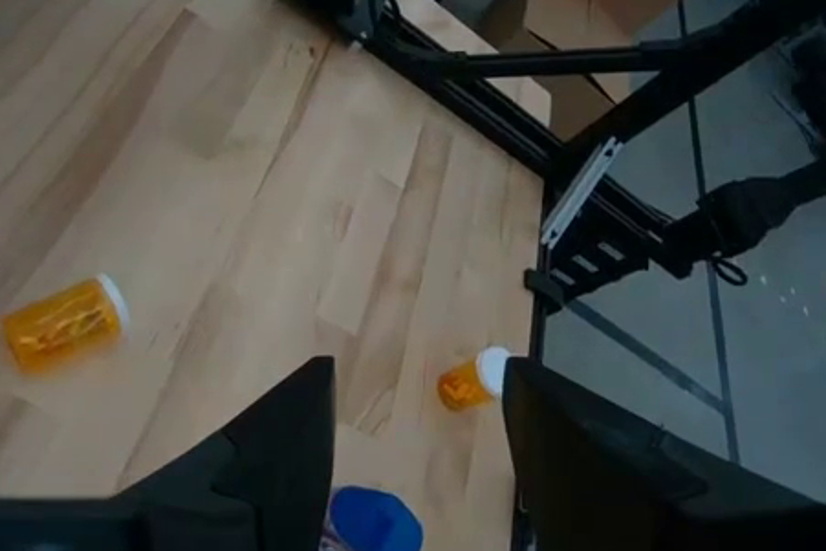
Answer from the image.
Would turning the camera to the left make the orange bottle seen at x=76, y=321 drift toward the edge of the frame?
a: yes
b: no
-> b: no
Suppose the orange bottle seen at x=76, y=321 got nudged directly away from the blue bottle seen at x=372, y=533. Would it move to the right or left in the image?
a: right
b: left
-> b: left
